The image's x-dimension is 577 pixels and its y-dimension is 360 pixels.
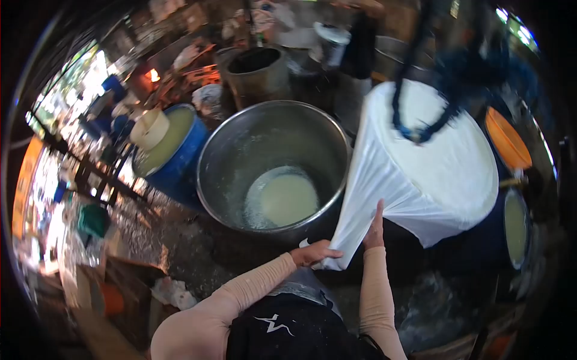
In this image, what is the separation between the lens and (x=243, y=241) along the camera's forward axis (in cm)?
138.4

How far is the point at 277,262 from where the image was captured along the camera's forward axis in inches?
18.19

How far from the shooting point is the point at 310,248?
1.642ft

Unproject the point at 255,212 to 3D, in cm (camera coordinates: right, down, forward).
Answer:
(-29.6, 24.3, 157.9)

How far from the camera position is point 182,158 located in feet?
2.927

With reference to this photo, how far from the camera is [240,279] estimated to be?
400mm

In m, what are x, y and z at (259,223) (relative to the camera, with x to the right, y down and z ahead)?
(-0.243, 0.323, 1.491)

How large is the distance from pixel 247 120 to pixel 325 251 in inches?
38.74

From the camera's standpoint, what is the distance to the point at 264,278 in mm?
422

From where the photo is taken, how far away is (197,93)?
1.760 m

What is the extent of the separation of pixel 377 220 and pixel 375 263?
5.31 inches

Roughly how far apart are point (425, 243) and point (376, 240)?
45.5cm

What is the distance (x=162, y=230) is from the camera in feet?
5.279

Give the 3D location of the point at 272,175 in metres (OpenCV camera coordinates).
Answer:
(-0.150, -0.083, 1.672)

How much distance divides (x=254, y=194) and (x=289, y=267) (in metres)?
1.193

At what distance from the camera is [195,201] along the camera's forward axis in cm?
126.8
